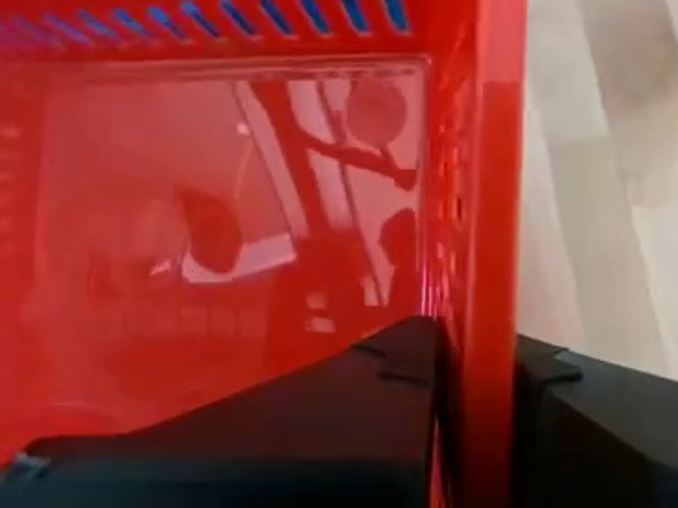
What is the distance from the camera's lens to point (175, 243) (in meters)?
0.207

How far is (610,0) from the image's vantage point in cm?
34.6

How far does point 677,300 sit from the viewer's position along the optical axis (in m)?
0.293

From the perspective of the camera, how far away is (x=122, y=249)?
0.694ft

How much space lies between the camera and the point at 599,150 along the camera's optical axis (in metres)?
0.327

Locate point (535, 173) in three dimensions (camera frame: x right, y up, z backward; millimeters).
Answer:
(115, 47, -339)

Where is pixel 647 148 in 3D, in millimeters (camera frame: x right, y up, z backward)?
(172, 59, -317)

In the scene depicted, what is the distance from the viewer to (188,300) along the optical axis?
0.677ft

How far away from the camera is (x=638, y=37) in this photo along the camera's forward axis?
33.4 cm

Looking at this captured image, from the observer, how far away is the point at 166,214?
0.682 ft

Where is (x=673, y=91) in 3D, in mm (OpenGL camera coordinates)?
(188, 92, -319)

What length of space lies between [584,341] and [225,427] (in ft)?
0.968

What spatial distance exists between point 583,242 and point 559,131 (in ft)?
0.225

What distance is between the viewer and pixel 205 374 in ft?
0.673
